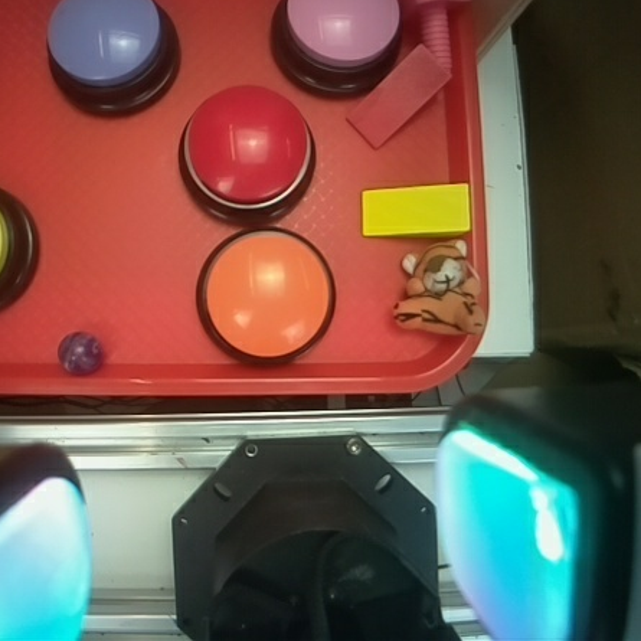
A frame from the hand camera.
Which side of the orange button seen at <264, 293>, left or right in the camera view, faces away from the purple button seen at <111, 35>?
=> right
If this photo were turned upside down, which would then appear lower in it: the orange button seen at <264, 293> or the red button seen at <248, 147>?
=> the red button
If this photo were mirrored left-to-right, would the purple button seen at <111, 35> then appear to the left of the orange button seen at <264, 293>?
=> no
